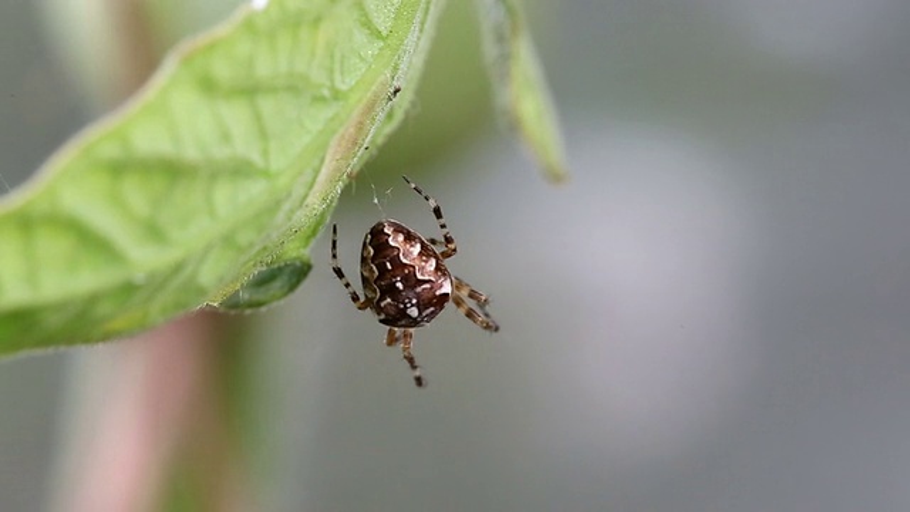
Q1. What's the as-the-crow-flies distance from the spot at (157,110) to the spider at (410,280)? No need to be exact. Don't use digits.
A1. Sixty-six millimetres.

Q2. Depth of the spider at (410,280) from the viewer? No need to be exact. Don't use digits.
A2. One hundred forty-three millimetres.

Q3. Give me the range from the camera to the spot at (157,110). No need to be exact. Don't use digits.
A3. Seventy-eight millimetres.

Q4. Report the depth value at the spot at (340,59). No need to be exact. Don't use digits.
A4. Eighty-five millimetres.

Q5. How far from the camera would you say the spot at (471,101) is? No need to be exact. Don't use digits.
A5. One hundred thirty-nine millimetres.

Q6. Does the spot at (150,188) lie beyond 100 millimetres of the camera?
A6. No.

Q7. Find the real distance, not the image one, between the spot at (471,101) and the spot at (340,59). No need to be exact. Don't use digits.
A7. Fifty-four millimetres.

